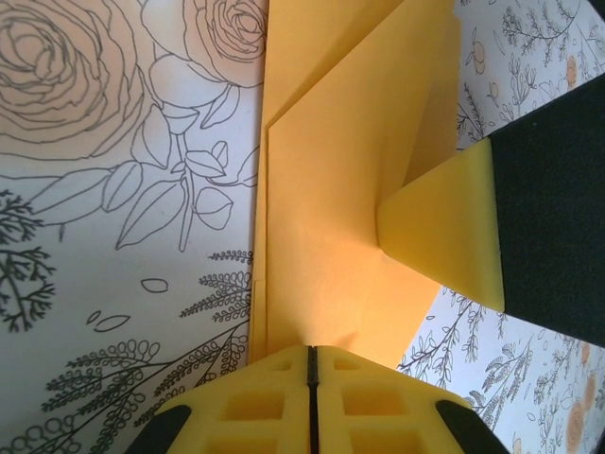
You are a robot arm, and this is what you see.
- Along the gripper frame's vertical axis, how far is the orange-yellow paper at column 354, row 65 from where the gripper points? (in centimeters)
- 6.8cm up.
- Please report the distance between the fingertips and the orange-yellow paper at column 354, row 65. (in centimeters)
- Approx. 8.3cm.
